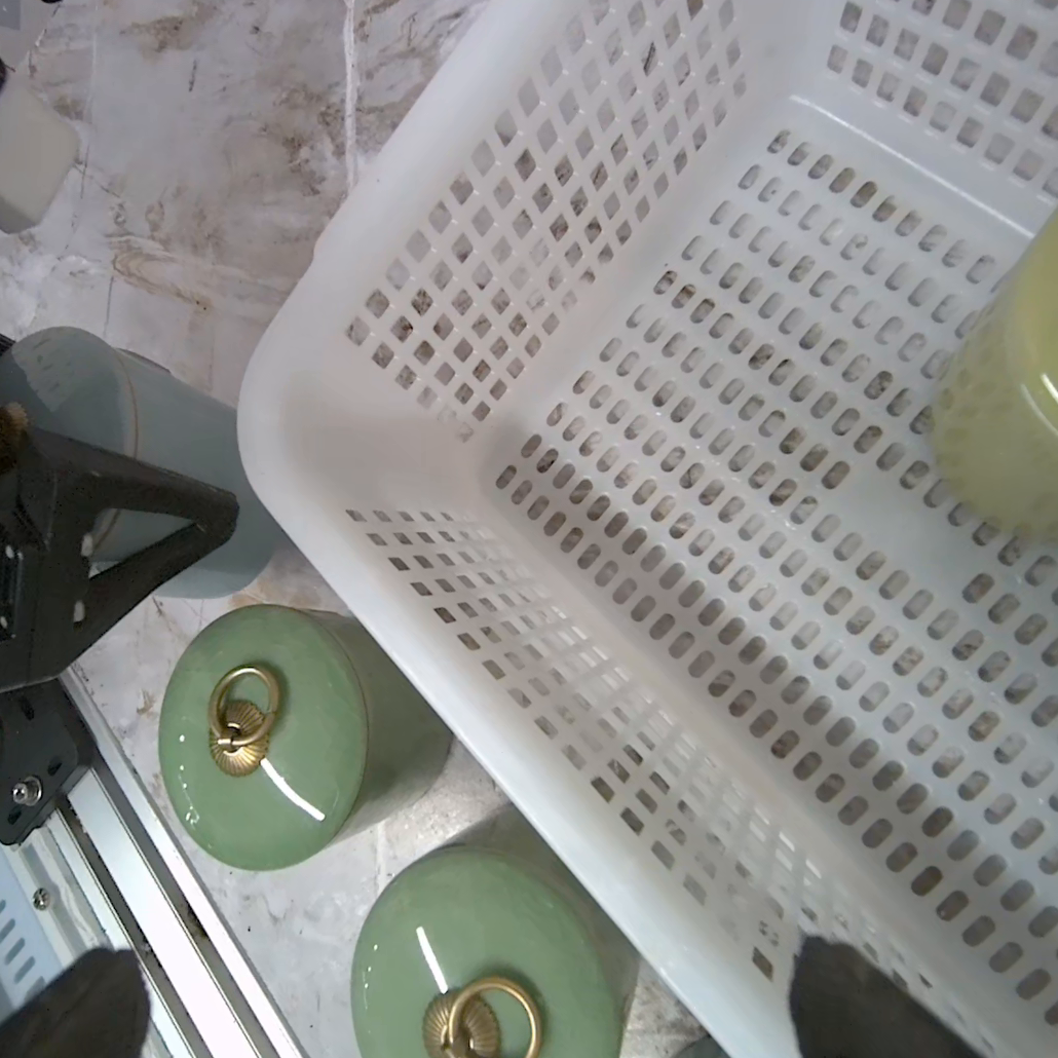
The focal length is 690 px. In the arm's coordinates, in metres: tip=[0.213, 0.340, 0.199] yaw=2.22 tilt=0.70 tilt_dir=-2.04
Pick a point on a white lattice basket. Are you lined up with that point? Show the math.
White lattice basket: at (826, 712)
Spot straight below the gripper: (584, 868)
Error right in the picture ≈ 0.065 m
Error up in the picture ≈ 0.033 m
Picture right, in the arm's axes = (cos(yaw), sin(yaw)) = (cos(2.22), sin(2.22)) = (-0.605, 0.797)
Picture up, in the arm's axes = (-sin(yaw), cos(yaw)) = (-0.797, -0.605)
Move = error right · picture right + error up · picture up = 0.065 · (-0.605, 0.797) + 0.033 · (-0.797, -0.605) = (-0.066, 0.032) m
Target = tip + move = (0.213, 0.340) + (-0.066, 0.032) = (0.147, 0.372) m
Distance to move = √((-0.066)² + 0.032²) = 0.073 m
Lined up (within 0.02 m)? 0.073 ≥ 0.02, so no
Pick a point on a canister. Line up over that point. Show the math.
Canister: at (305, 738)
Spot straight below the gripper: (584, 868)
Error right in the picture ≈ -0.087 m
Error up in the picture ≈ 0.026 m
Picture right, in the arm's axes = (cos(yaw), sin(yaw)) = (cos(2.22), sin(2.22)) = (-0.605, 0.797)
Picture up, in the arm's axes = (-sin(yaw), cos(yaw)) = (-0.797, -0.605)
Move = error right · picture right + error up · picture up = -0.087 · (-0.605, 0.797) + 0.026 · (-0.797, -0.605) = (0.032, -0.085) m
Target = tip + move = (0.213, 0.340) + (0.032, -0.085) = (0.245, 0.255) m
Distance to move = √(0.032² + (-0.085)²) = 0.091 m
Lined up already (within 0.02 m)? 0.091 ≥ 0.02, so no
